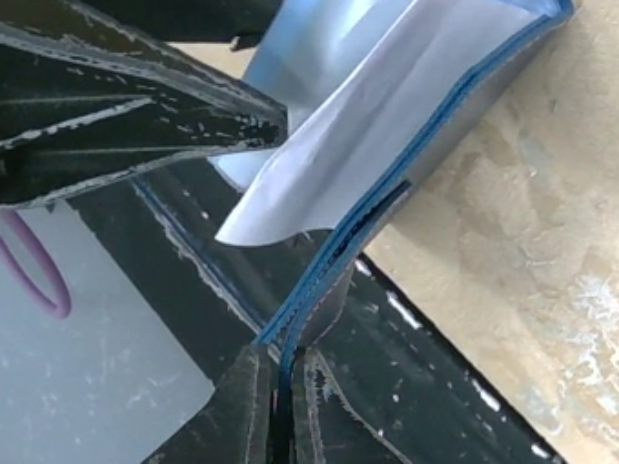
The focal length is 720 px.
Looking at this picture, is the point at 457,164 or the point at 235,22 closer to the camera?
the point at 235,22

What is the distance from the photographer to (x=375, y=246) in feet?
0.894

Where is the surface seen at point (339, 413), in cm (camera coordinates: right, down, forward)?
(0.4, 2.7, 10.4)

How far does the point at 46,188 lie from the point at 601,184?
6.24 inches

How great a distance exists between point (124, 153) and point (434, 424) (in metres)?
0.157

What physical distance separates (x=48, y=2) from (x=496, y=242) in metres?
0.158

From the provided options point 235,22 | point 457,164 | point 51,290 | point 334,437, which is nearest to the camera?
point 334,437

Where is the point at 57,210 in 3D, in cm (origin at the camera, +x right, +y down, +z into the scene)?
(-14.0, -1.2, 39.5)

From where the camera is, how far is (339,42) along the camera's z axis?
0.182 meters

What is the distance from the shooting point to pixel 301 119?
188mm

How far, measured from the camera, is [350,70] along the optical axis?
0.180 meters

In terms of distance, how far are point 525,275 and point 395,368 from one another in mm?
66

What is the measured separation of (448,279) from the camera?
25.6 centimetres

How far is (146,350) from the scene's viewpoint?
1.214ft

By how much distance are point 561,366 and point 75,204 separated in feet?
0.853

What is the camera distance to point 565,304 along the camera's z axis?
0.756 ft

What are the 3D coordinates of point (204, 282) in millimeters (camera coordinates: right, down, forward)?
(-48, 24, 328)

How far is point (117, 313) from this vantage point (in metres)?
0.380

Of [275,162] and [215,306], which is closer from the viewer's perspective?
[275,162]

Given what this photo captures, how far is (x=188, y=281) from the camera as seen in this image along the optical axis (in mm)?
337

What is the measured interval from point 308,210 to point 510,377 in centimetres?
10.5

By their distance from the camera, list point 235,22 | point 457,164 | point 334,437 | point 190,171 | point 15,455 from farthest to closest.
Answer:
point 15,455 → point 190,171 → point 457,164 → point 235,22 → point 334,437

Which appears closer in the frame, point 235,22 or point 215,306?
point 235,22
